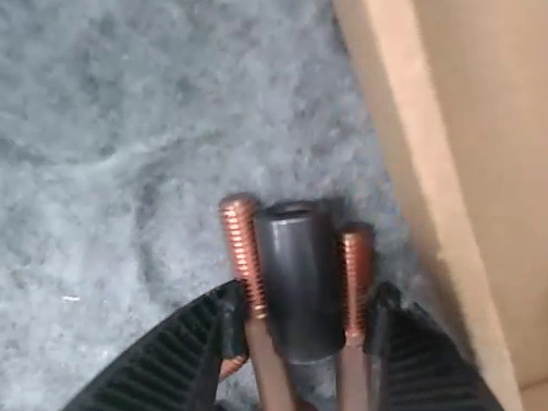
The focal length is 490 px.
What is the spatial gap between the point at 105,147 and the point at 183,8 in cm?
4.4

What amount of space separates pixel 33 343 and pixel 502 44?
6.49 inches

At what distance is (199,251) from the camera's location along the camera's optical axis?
149mm

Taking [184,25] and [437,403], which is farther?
[184,25]

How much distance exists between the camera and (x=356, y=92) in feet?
0.46

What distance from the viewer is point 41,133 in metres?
0.14

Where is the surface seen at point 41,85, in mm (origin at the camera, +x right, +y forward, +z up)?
(-63, 134, 32)

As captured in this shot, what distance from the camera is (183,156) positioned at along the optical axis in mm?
141

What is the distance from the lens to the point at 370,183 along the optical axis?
14.7 centimetres

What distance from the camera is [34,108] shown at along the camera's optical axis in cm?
13.6

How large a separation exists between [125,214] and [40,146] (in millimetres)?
29

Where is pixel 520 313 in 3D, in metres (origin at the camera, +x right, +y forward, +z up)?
(0.079, 0.159, -0.035)

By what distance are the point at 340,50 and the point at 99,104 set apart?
0.222ft

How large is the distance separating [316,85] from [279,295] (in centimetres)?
5.9

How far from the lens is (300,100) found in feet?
0.46

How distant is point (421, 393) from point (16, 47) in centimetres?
12.7

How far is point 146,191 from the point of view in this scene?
0.14m

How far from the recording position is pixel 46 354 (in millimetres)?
157

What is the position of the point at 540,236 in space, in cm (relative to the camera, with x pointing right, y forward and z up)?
(8.2, 15.2, -0.9)

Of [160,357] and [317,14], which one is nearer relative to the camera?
[160,357]
